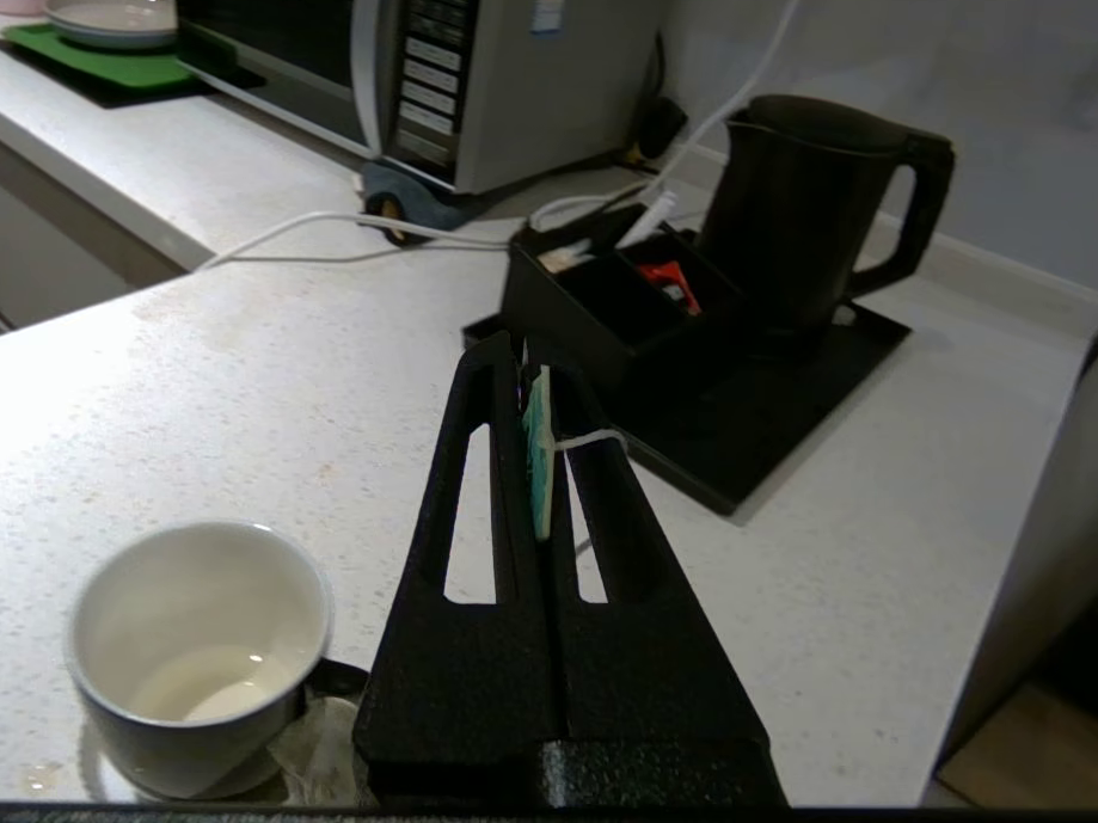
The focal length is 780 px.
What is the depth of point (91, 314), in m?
0.581
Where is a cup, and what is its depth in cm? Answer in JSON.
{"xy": [202, 612], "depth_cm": 31.6}
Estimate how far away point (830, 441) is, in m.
0.581
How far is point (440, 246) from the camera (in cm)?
74.6
